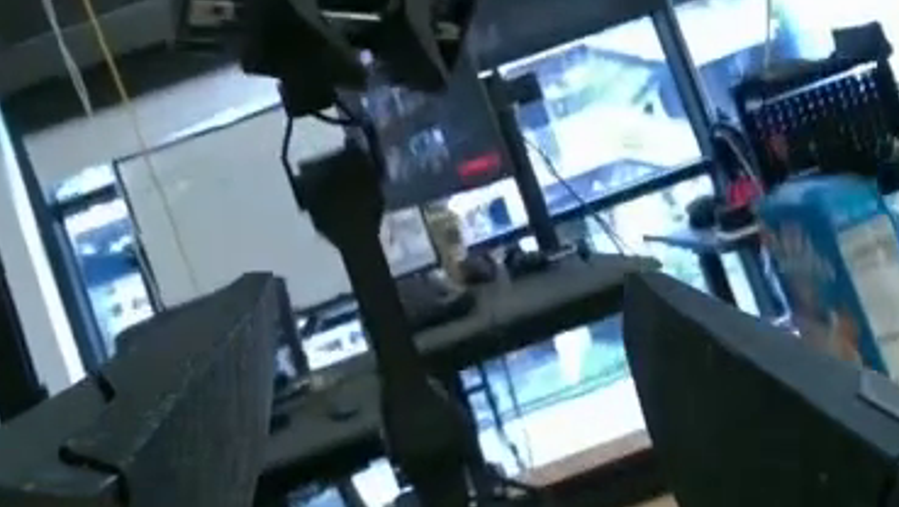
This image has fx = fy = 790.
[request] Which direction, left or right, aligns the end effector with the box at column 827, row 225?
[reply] right
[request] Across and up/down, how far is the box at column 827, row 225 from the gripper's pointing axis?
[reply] 24.6 centimetres right, then 13.7 centimetres down
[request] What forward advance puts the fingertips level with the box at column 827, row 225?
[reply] 32.0 centimetres
